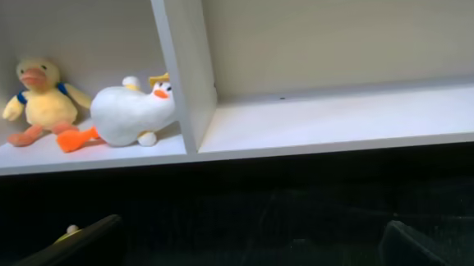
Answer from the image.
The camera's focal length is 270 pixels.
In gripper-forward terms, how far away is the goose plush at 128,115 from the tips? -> 22.8 cm.
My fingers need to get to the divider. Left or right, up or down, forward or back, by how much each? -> 8.2 cm left, 0.1 cm up and 23.4 cm forward.
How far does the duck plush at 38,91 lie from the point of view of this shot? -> 39.7 cm.
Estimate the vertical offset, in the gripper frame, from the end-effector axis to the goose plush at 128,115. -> 5.6 cm down.
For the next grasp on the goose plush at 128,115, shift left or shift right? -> Left.
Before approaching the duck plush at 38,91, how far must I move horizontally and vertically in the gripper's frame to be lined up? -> 32.7 cm left and 5.1 cm down.
